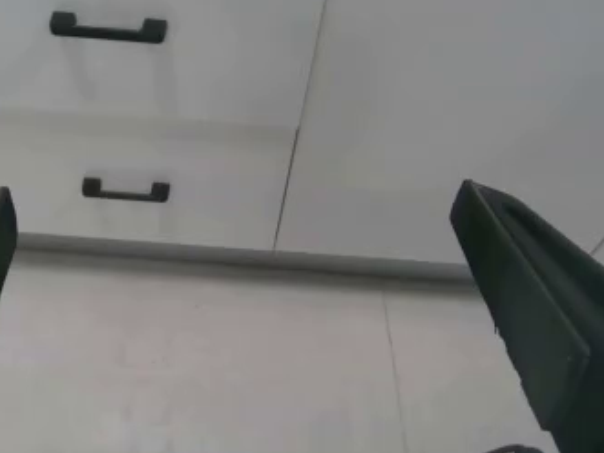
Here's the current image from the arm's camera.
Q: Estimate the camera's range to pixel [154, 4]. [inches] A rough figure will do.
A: 20 in
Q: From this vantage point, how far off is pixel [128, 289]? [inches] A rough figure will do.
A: 33 in
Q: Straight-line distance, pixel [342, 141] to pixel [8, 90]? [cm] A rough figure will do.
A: 36 cm
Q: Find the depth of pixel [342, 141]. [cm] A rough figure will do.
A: 65 cm
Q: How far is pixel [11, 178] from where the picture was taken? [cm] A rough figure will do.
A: 67 cm
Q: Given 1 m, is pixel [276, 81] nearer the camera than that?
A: yes
